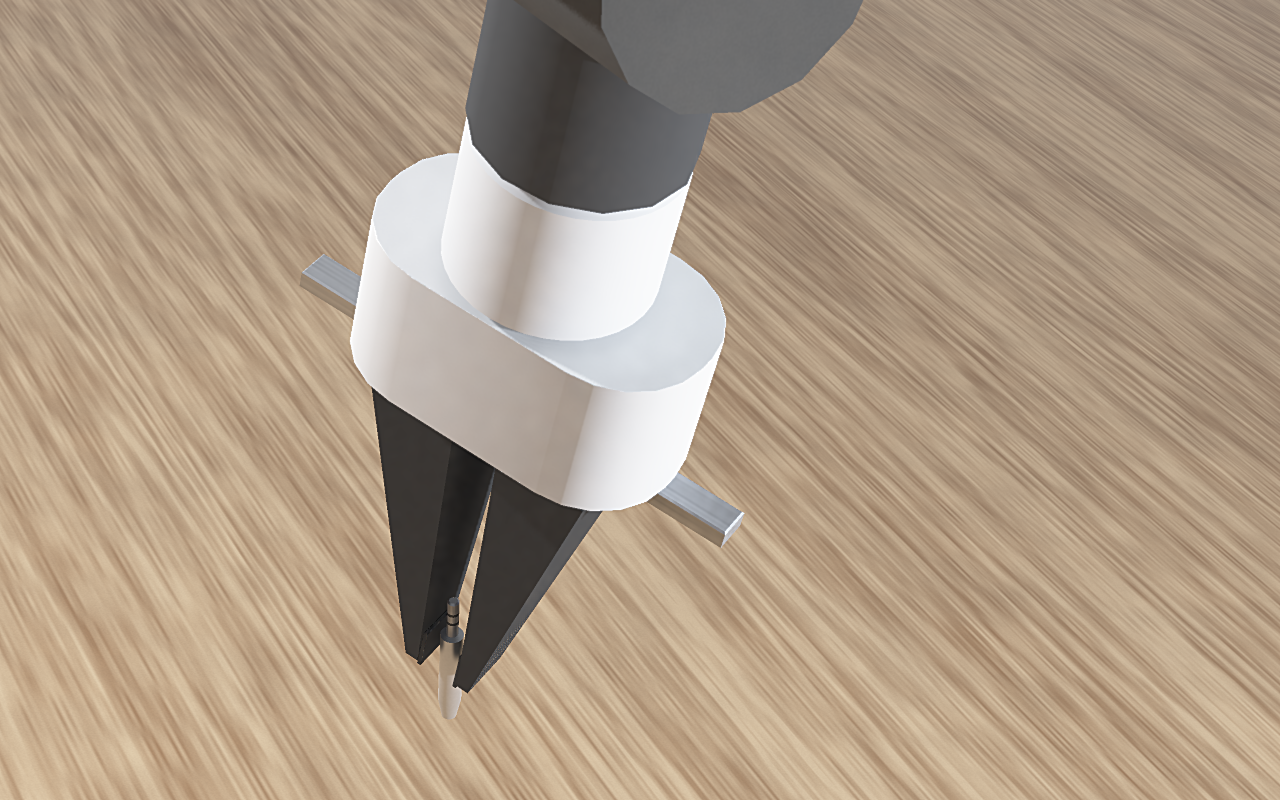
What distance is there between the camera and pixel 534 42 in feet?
1.890

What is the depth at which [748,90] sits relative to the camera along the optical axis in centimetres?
56.4

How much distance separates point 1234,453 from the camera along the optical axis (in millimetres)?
1499

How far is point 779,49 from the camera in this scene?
56.3 cm

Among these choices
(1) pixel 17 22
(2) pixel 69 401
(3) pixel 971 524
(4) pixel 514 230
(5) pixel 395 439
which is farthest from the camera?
(1) pixel 17 22

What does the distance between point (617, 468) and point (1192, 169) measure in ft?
4.439

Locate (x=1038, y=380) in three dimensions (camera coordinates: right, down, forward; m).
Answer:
(0.227, -0.011, 1.528)

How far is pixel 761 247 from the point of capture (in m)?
1.612

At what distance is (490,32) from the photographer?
59.2cm

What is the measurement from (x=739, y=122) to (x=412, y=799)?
2.809 feet

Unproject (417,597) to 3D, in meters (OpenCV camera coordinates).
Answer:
(-0.062, 0.055, 0.742)

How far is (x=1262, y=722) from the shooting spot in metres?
1.235

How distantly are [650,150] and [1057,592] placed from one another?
751mm

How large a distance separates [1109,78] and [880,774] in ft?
3.538

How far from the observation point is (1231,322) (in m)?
1.678

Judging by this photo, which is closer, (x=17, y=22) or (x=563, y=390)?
(x=563, y=390)

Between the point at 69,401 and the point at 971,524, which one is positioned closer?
the point at 69,401

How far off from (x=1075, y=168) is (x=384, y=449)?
1240mm

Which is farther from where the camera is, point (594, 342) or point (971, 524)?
point (971, 524)

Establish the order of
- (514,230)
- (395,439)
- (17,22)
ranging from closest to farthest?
(514,230) < (395,439) < (17,22)

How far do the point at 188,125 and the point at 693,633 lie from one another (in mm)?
553

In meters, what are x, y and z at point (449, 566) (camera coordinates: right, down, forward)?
(-0.053, 0.046, 0.742)

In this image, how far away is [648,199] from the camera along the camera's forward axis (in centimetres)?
60.7
